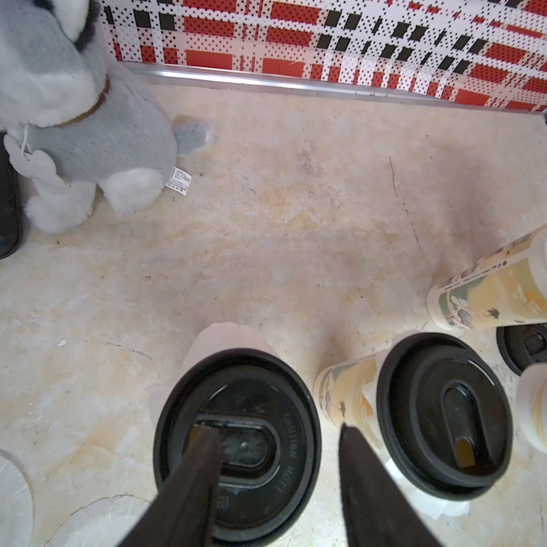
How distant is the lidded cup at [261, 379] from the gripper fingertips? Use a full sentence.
The separation between the fingertips and the lidded cup at [261, 379] measures 66 millimeters.
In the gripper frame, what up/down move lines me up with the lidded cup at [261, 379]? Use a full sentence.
The up/down offset of the lidded cup at [261, 379] from the tool axis, in the tool frame, is 32 millimeters down.
